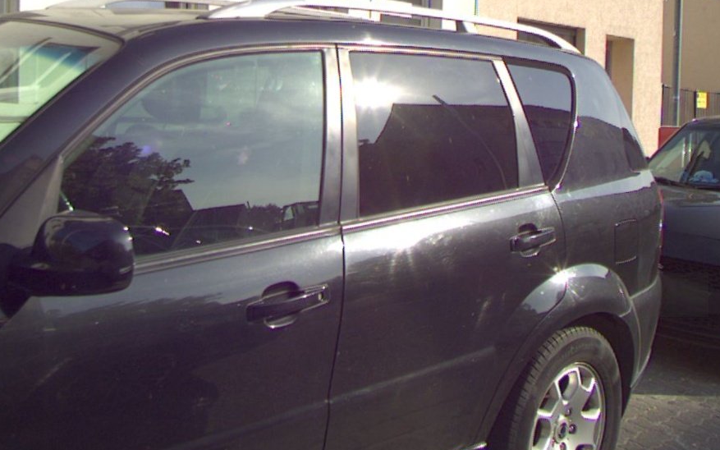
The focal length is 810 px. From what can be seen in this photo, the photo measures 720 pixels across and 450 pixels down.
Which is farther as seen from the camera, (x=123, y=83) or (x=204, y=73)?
(x=204, y=73)

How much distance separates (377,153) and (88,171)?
4.65 ft

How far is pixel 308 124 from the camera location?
223cm

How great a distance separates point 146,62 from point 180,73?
111mm

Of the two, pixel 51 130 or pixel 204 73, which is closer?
pixel 51 130

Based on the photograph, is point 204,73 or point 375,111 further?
point 375,111

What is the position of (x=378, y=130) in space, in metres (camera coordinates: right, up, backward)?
(0.05, 0.26, -2.29)

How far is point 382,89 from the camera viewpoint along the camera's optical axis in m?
2.38

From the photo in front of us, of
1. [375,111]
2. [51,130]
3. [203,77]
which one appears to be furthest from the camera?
[375,111]

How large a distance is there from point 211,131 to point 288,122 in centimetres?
27

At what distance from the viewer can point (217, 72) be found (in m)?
2.00

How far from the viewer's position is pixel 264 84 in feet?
7.30

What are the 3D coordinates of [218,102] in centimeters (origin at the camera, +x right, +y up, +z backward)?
(-34, 29, -193)

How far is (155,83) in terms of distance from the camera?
5.99 ft

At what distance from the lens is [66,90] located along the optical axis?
177 centimetres

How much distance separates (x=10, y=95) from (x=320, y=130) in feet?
2.72

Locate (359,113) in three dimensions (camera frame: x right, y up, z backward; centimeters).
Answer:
(-1, 30, -229)

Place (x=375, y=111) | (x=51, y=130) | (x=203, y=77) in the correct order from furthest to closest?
(x=375, y=111) > (x=203, y=77) > (x=51, y=130)

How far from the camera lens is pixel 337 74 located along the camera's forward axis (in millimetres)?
2227

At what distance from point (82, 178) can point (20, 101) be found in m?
1.53

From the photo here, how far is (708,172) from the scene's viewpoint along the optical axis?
19.8 ft

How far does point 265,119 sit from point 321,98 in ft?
0.77

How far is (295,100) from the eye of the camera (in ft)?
7.37
